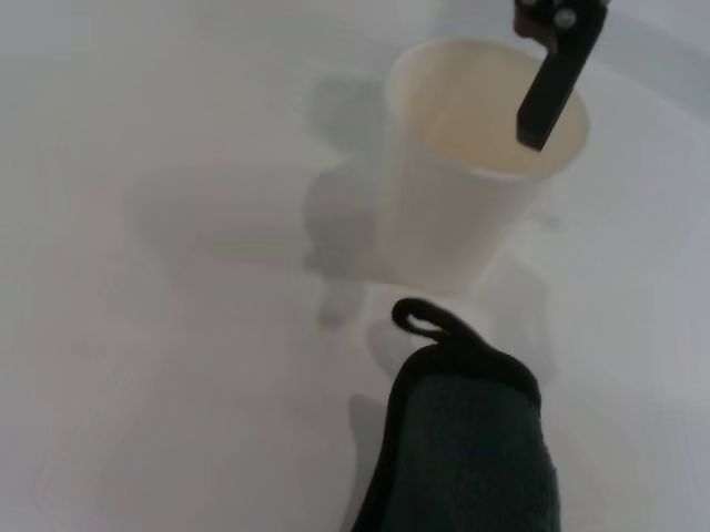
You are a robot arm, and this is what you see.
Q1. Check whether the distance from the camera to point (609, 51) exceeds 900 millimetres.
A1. No.

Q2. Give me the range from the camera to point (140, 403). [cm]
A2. 23 centimetres.

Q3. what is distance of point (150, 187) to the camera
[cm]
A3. 29 centimetres.

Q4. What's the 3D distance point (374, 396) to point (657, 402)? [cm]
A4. 11 centimetres.

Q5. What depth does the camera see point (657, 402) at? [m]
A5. 0.26 metres.

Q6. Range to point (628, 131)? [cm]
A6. 36 centimetres.

